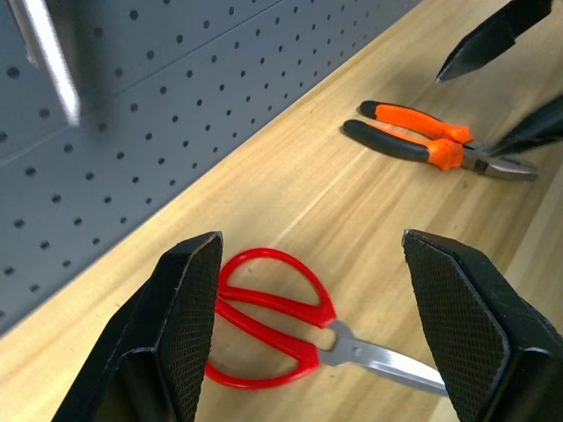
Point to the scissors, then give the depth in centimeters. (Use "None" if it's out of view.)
(272, 316), 22 centimeters
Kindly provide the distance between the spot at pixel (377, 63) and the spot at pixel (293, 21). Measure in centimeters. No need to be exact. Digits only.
14
